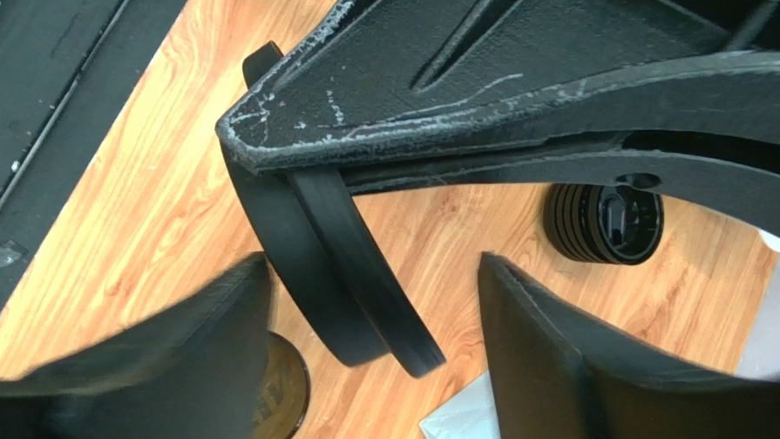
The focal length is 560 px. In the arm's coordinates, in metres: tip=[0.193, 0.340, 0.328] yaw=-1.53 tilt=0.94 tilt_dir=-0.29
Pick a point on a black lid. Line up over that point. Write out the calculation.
Black lid: at (342, 278)
Spot straight below the gripper: (212, 222)
Error right in the picture ≈ -0.023 m (as if seen from straight overhead; perspective puts the point's pixel right of the landing spot)
Error up in the picture ≈ 0.004 m
Picture right, in the arm's axes = (cos(yaw), sin(yaw)) = (cos(-1.53), sin(-1.53)) = (0.041, -0.999)
Picture up, in the arm's axes = (-sin(yaw), cos(yaw)) = (0.999, 0.041)
Move = error right * picture right + error up * picture up = -0.023 * (0.041, -0.999) + 0.004 * (0.999, 0.041) = (0.003, 0.023) m
Target = tip + move = (0.193, 0.340) + (0.003, 0.023) = (0.196, 0.363) m
Distance to move = sqrt(0.003^2 + 0.023^2) = 0.023 m
Lined up before the move (within 0.02 m)? 0.023 >= 0.02, so no
